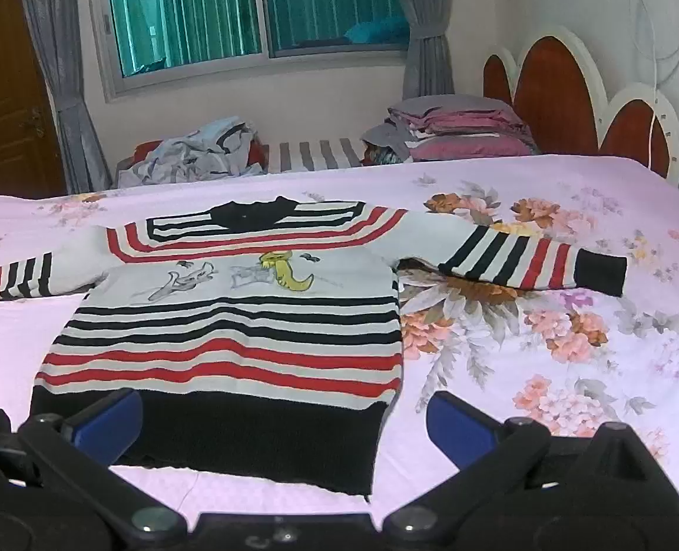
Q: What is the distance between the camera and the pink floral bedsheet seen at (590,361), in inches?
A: 16.8 inches
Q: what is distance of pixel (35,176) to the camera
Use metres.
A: 2.058 metres
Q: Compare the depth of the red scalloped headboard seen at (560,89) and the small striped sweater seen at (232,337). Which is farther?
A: the red scalloped headboard
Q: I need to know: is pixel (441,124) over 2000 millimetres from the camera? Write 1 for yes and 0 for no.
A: 0
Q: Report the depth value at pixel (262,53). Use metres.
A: 2.028 metres
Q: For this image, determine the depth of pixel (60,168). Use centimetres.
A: 204.6 centimetres
